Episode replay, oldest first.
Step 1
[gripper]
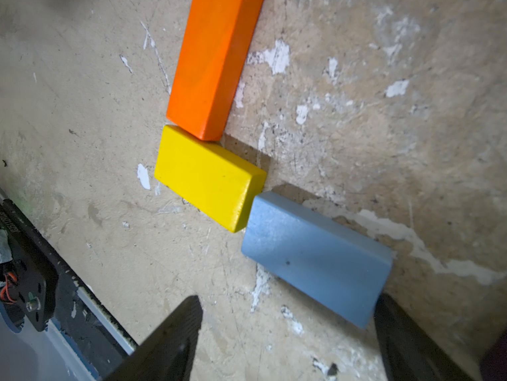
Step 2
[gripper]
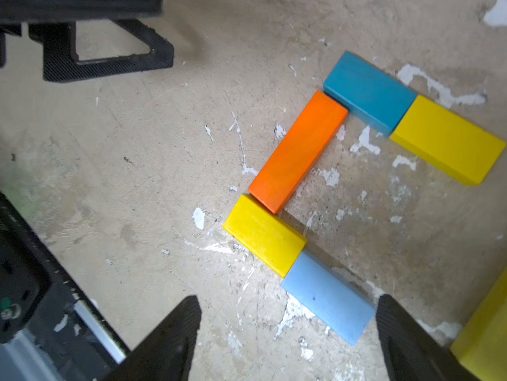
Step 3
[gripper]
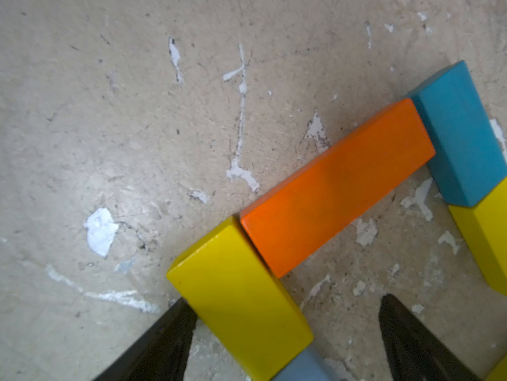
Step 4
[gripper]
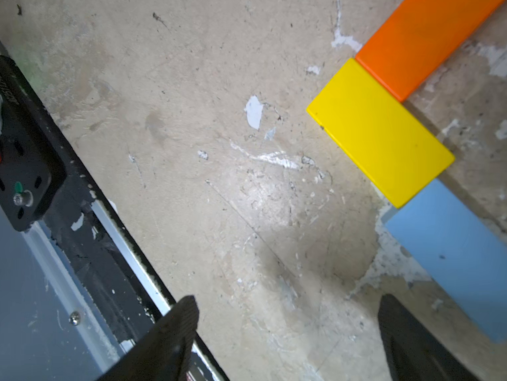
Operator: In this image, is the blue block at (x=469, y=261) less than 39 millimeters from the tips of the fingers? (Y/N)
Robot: N.
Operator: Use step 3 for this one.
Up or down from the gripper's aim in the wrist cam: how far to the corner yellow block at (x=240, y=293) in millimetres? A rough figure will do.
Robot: Up 11 millimeters.
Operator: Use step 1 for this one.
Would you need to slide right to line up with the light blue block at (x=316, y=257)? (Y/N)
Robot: Y.
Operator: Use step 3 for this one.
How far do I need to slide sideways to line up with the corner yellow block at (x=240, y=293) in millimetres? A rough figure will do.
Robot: Left 18 millimeters.
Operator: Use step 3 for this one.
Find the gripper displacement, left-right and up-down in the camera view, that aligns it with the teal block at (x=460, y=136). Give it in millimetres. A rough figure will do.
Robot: Right 81 millimeters, then up 57 millimeters.
